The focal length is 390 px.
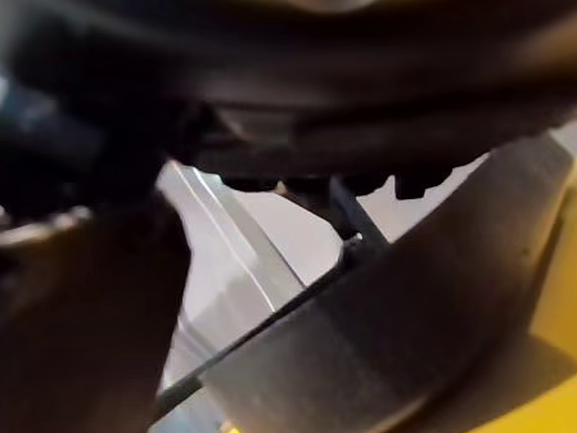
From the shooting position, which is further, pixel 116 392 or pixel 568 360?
pixel 568 360

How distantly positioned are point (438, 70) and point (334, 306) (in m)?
0.073

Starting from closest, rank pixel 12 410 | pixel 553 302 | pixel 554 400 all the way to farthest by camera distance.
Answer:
pixel 12 410
pixel 554 400
pixel 553 302

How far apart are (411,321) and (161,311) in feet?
0.257

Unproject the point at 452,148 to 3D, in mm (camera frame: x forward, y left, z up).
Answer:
(69, -29, 12)

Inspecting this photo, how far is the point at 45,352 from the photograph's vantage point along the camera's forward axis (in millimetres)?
44

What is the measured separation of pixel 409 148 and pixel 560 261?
0.109 m

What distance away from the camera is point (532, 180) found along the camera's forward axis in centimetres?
15.7

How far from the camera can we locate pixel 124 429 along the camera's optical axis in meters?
0.061

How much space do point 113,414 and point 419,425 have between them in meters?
0.083

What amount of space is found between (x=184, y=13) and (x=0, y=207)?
0.033m

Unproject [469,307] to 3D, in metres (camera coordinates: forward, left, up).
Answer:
(0.115, -0.055, -0.028)

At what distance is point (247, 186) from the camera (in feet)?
0.336

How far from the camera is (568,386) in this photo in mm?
92

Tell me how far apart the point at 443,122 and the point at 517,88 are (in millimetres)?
10

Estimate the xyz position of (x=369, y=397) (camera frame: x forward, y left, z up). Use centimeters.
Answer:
(11.2, -2.4, -5.4)

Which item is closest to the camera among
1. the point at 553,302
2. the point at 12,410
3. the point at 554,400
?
the point at 12,410

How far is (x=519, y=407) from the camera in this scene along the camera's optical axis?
9.3 centimetres

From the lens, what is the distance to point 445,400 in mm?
105

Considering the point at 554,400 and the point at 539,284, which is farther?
the point at 539,284

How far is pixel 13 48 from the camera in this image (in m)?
0.056

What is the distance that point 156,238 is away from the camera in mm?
54

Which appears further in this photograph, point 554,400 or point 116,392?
point 554,400
